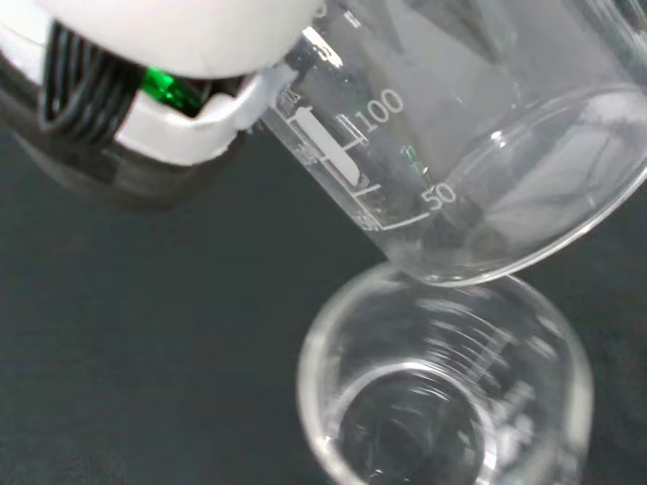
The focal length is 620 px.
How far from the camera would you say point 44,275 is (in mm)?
273

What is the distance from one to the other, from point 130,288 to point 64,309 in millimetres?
29

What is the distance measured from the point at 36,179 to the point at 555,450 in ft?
0.842

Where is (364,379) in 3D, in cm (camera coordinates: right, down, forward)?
(1.5, 5.4, 24.7)

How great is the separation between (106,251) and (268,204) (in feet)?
0.246

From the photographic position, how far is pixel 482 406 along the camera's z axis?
240mm

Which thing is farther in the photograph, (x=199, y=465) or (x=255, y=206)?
(x=255, y=206)

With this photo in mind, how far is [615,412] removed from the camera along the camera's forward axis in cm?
23.9

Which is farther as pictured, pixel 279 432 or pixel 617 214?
pixel 617 214

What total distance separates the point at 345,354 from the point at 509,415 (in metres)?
0.067

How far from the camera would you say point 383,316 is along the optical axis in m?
0.258

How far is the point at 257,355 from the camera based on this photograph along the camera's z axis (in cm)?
25.3

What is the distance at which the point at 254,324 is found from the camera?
25.9 centimetres

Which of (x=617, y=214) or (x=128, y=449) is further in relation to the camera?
(x=617, y=214)

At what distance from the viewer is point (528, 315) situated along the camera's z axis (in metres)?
0.255

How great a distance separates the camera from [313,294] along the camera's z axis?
0.868ft

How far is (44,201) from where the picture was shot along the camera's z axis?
0.292 meters

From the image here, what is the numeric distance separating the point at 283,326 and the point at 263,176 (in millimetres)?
77

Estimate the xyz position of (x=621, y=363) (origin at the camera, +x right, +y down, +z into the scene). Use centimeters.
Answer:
(11.7, 4.8, 24.8)

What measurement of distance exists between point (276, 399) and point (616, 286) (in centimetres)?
15.0

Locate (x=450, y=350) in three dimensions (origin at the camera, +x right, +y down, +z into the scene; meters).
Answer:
(0.050, 0.043, 0.250)
